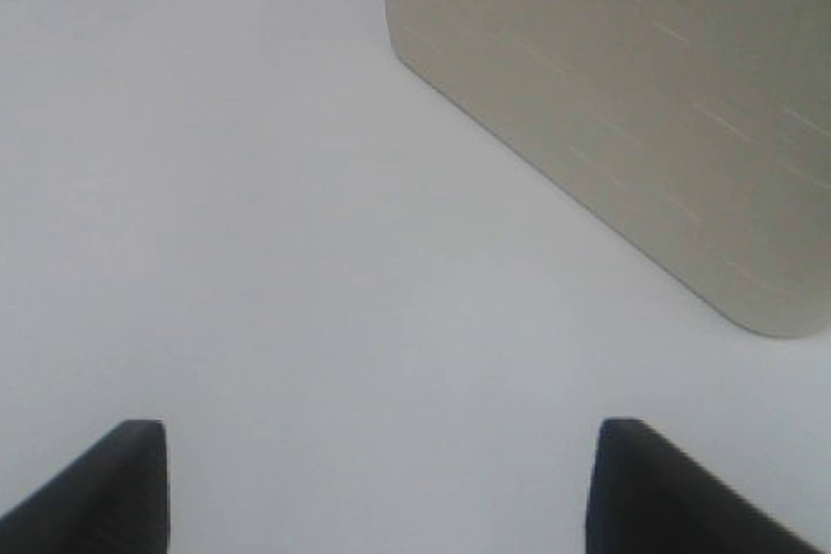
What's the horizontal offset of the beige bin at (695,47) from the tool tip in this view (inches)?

It comes to 5.0 inches to the right.

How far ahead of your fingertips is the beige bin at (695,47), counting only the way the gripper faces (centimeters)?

Still 23.3 centimeters.

